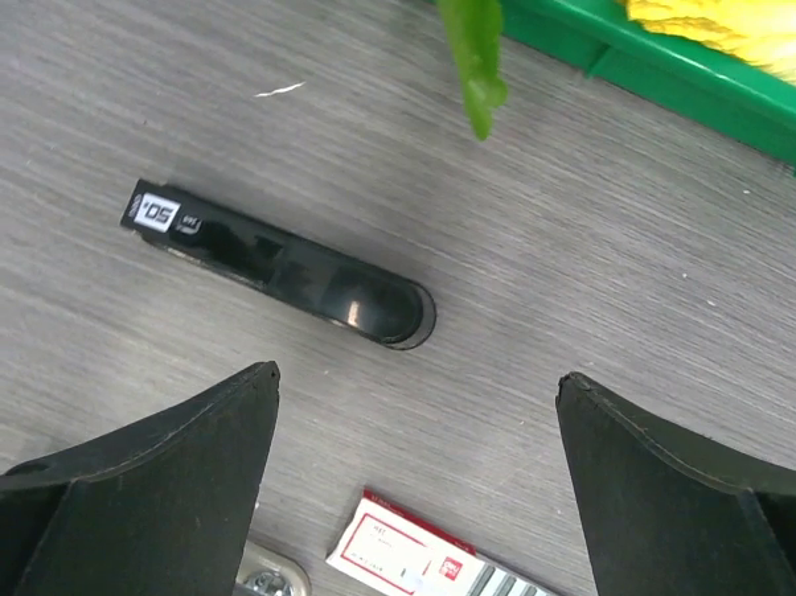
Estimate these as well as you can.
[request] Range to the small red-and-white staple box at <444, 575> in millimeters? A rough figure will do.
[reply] 264 mm
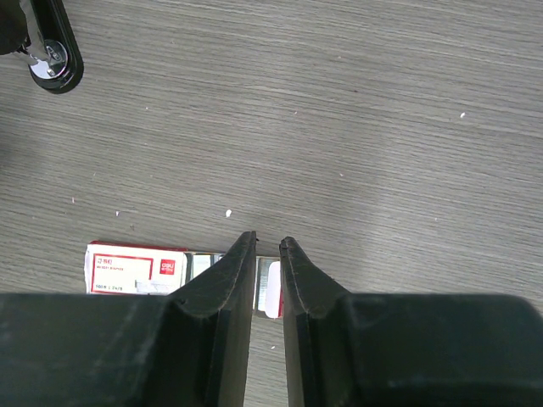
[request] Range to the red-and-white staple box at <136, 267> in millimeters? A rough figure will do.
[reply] 222 mm
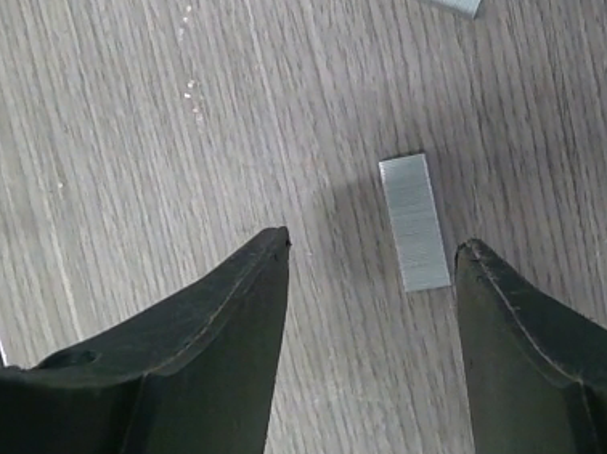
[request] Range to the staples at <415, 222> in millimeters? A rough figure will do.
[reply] 169 mm
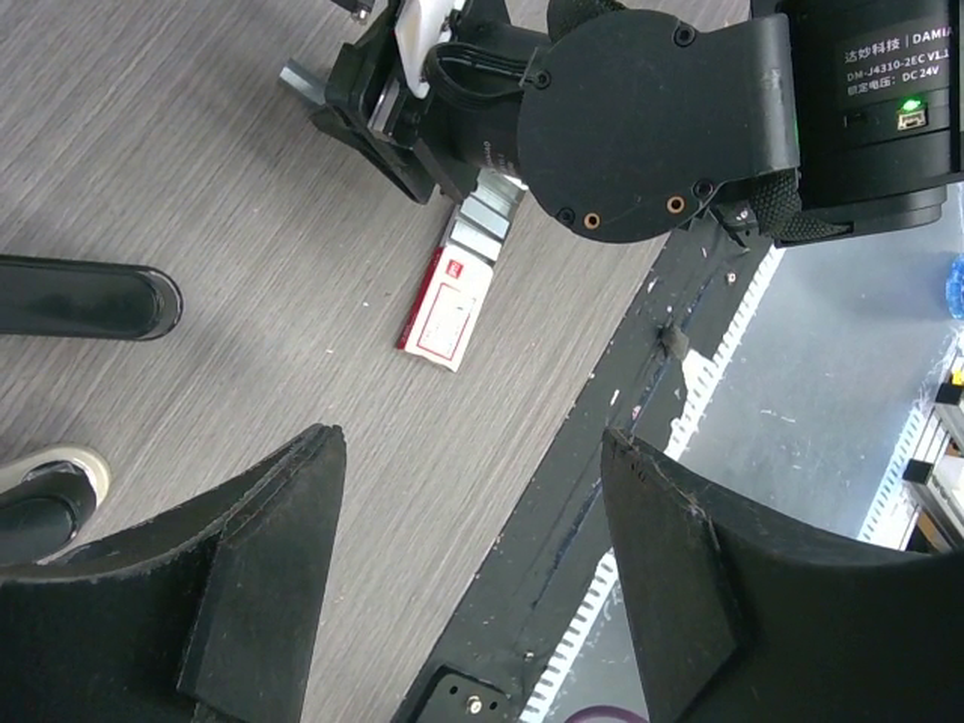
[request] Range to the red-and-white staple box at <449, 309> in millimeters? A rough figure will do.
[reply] 364 mm
